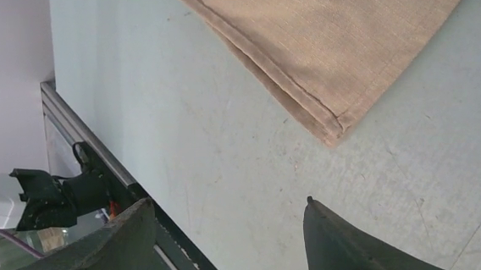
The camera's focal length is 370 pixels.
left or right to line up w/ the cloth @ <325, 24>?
right

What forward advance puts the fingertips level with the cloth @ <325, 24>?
approx. 14.5 cm

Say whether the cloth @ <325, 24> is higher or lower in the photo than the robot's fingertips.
higher

